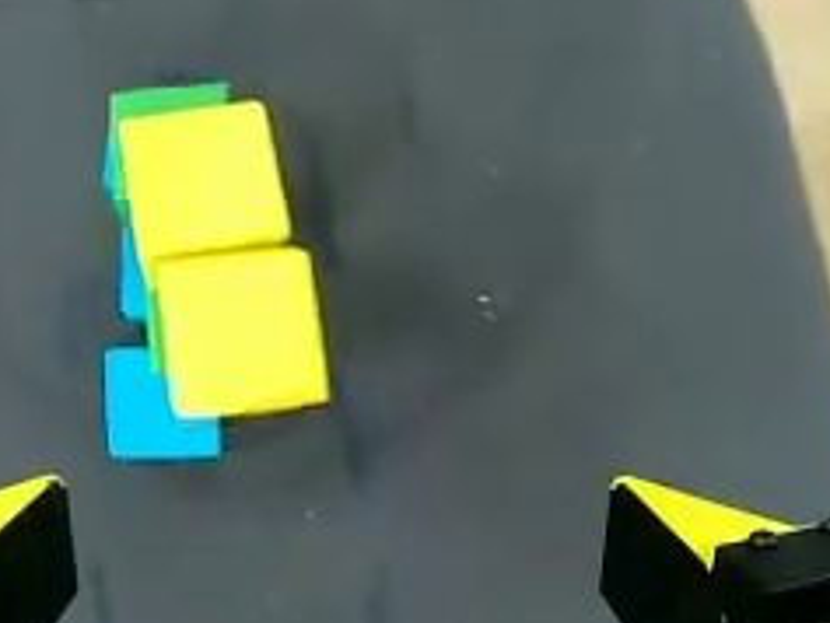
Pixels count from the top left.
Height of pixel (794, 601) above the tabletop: 16.6 centimeters
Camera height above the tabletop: 22.9 centimeters
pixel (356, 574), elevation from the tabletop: 0.0 centimeters
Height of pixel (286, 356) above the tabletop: 8.8 centimeters
